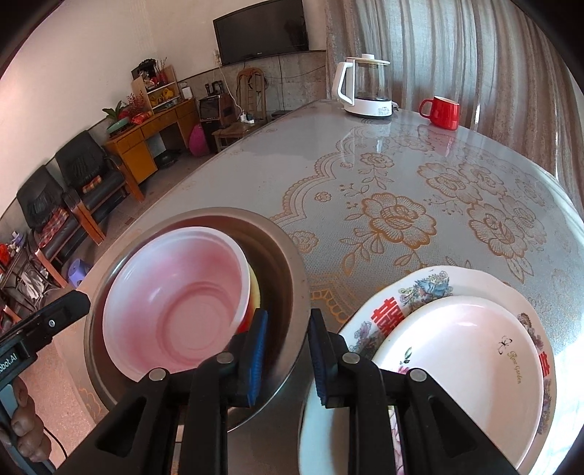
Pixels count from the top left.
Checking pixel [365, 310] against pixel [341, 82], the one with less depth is pixel [365, 310].
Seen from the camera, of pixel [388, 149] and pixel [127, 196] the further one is pixel [127, 196].
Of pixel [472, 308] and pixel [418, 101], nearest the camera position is pixel [472, 308].
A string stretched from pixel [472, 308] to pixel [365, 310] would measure 8.0 cm.
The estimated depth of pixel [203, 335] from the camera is 14.7 cm.
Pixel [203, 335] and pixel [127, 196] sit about 282.8 cm from each other.
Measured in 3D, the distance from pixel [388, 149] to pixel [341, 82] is 23.4 cm.
